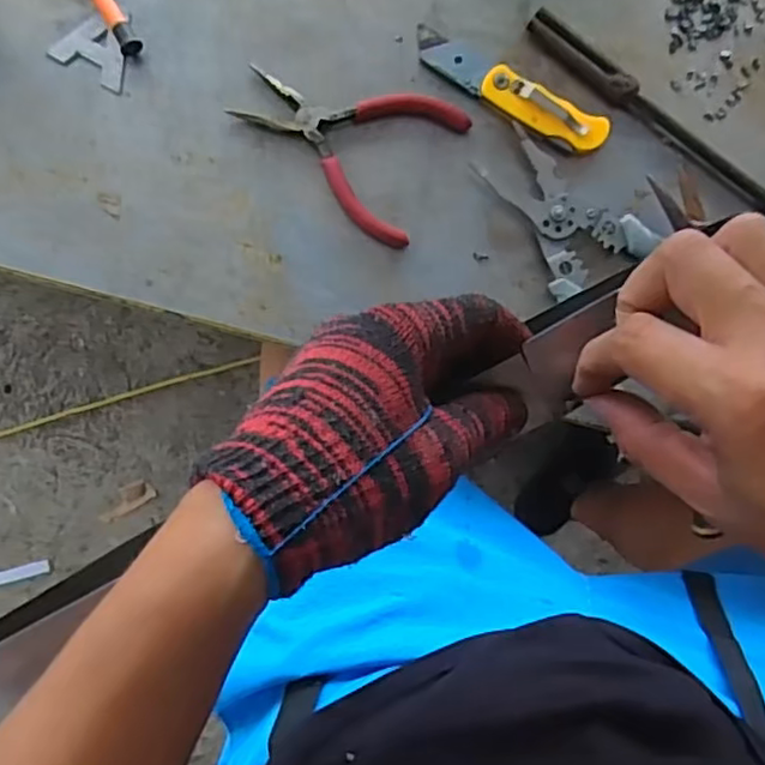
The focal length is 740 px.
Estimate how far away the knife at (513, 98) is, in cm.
49.9
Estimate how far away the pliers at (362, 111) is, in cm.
49.4
